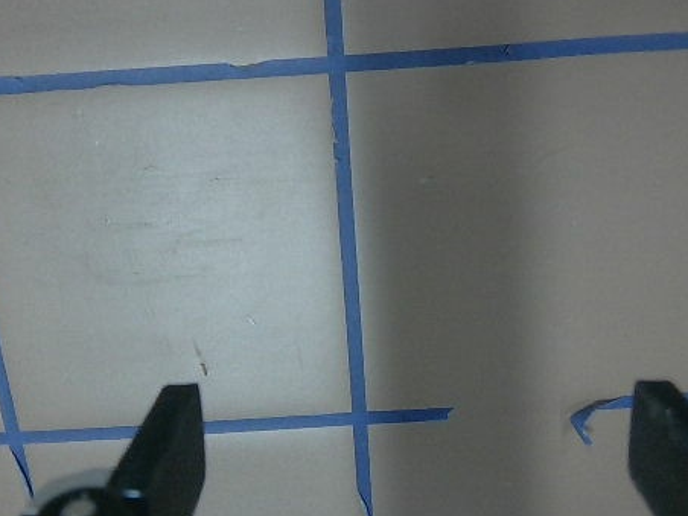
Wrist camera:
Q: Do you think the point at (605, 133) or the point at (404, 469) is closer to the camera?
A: point at (605, 133)
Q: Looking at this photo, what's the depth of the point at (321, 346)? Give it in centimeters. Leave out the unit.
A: 45.8
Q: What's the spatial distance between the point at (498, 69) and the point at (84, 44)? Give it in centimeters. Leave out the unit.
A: 24.1
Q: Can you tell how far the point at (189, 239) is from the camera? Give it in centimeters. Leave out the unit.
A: 43.9
